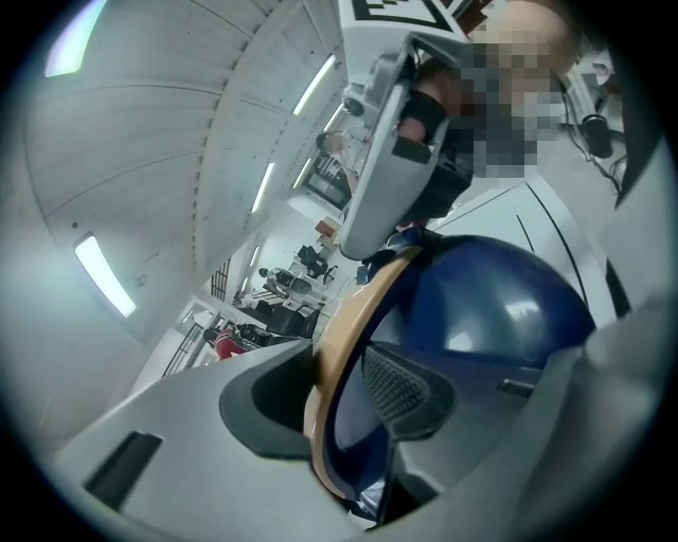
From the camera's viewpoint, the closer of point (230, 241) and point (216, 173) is point (216, 173).
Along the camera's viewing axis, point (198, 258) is 2.64 m out.
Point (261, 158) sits 2.86 m from the camera.
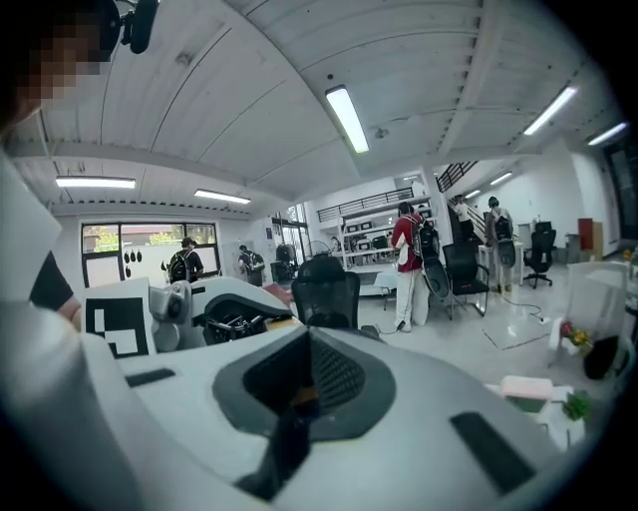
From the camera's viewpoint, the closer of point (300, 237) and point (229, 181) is point (229, 181).
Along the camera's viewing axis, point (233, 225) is 4.34 m out.
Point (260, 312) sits 0.16 m from the camera.
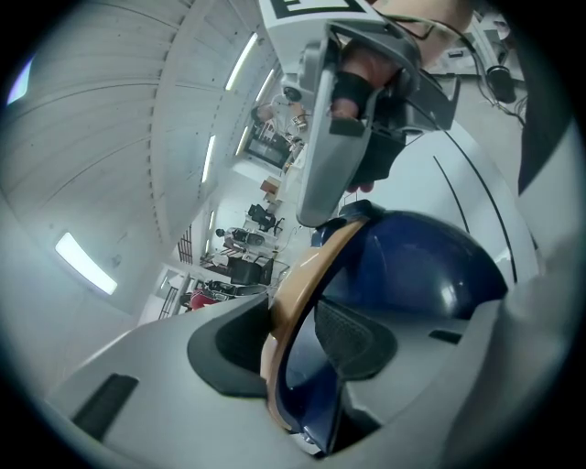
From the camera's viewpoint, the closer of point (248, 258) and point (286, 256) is point (286, 256).
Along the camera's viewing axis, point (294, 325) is 0.09 m out.
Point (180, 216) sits 3.30 m from the camera.
